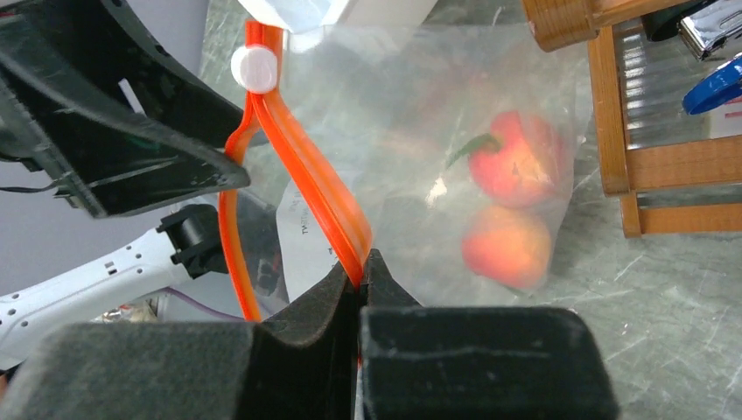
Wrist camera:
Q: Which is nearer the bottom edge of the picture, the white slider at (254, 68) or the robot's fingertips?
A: The robot's fingertips are closer to the bottom edge than the white slider at (254, 68).
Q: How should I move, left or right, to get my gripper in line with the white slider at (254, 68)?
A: Easy: left.
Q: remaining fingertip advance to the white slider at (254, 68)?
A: 30 millimetres or so.
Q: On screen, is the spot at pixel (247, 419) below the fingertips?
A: Yes.
